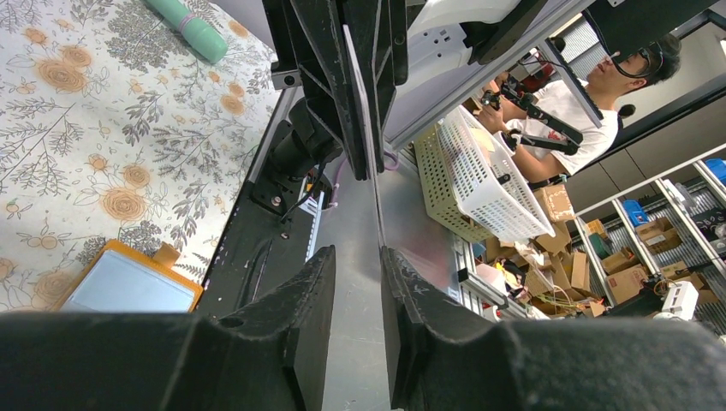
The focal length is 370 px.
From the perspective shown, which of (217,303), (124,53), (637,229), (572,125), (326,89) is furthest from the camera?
(637,229)

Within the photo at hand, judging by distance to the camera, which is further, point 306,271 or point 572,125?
point 572,125

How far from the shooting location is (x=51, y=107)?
392mm

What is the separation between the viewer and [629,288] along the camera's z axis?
10.564 ft

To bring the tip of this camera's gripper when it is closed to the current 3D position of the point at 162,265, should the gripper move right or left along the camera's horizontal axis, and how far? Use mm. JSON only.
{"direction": "left", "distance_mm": 210}

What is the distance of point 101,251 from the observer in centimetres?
35.1

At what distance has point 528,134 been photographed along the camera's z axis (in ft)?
4.601

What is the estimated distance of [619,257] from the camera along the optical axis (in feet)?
11.065

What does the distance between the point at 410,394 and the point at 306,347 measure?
2.1cm

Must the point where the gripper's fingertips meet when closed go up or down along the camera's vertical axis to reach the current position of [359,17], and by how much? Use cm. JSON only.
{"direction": "up", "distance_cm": 9.9}

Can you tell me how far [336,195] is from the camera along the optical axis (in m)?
0.652

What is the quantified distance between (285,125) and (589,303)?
3.361m

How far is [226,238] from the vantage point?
462mm

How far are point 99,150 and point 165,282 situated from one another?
170 millimetres

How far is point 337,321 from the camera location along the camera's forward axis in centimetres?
52.0

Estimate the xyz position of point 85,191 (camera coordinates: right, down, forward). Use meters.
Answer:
(-0.287, -0.019, 0.374)

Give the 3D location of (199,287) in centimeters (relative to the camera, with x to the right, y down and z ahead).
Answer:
(-18.2, 8.5, 40.2)

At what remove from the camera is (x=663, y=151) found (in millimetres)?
3892

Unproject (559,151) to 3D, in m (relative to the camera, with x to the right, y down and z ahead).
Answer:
(0.752, -0.225, 1.413)

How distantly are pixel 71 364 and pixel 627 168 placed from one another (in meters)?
5.505

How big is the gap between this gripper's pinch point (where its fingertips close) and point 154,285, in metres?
0.304

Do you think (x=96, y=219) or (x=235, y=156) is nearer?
(x=96, y=219)

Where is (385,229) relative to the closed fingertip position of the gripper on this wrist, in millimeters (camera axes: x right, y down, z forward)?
(43, 21, 567)

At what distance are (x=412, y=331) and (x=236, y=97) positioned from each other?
621 mm

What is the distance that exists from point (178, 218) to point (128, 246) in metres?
0.068

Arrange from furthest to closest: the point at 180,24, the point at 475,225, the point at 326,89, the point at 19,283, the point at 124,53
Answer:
the point at 475,225
the point at 180,24
the point at 124,53
the point at 19,283
the point at 326,89

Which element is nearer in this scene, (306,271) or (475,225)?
(306,271)
